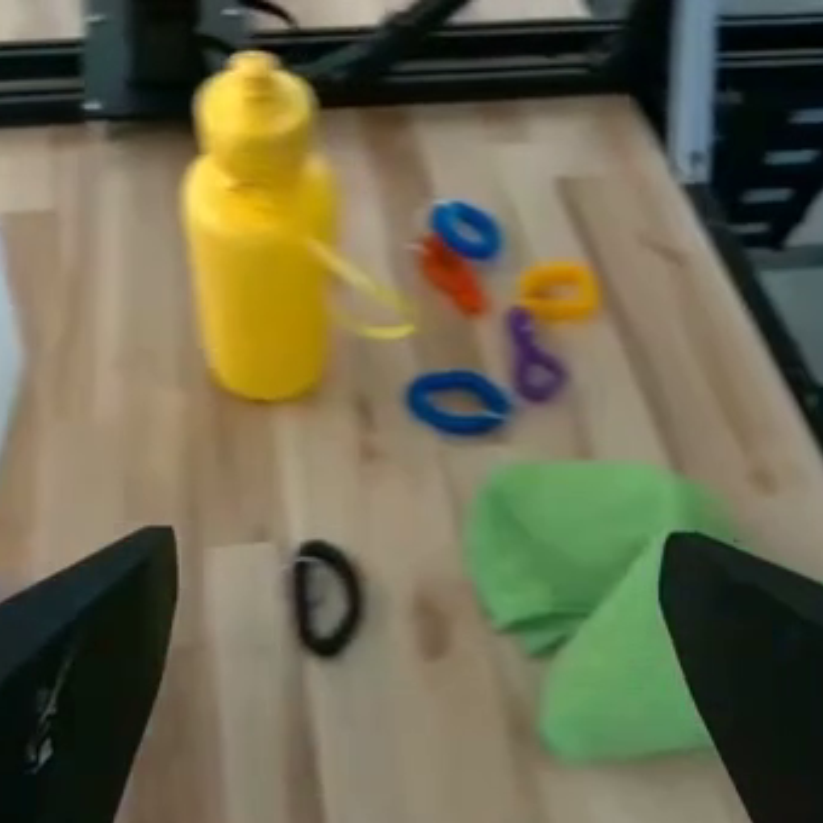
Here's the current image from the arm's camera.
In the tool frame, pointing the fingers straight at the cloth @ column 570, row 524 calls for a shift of 3.7 inches right and 4.3 inches down.
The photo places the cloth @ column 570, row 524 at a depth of 14.8 inches.
